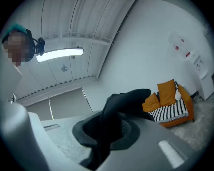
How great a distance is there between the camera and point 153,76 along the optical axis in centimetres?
102.4

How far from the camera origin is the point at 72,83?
2291 mm

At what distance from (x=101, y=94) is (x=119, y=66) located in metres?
1.606

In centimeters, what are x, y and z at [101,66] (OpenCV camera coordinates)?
(-25.6, -95.2, 256.8)

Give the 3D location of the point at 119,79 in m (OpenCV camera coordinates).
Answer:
(0.486, -0.220, 1.918)

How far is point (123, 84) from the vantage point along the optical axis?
1842mm

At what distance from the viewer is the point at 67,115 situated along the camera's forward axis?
1767 mm

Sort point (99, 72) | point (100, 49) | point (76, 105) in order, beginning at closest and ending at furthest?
point (100, 49), point (76, 105), point (99, 72)

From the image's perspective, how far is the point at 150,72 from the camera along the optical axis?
1.049 metres

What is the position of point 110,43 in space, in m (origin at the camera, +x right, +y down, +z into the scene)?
(0.125, -1.498, 1.538)

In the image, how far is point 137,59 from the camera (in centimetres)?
121.6

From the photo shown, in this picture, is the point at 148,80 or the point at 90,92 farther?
the point at 90,92

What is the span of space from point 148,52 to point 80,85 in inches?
117.88

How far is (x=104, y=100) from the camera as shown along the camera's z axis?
2.521 m

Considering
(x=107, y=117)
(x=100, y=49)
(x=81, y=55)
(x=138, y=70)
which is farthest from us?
(x=100, y=49)

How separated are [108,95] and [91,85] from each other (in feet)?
3.548

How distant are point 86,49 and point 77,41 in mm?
505

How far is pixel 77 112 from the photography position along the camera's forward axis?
197.3 cm

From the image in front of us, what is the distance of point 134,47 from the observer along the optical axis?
115.1 cm

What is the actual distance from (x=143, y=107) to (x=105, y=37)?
96.82 inches

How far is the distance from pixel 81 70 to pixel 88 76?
641 millimetres

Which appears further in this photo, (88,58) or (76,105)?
(76,105)
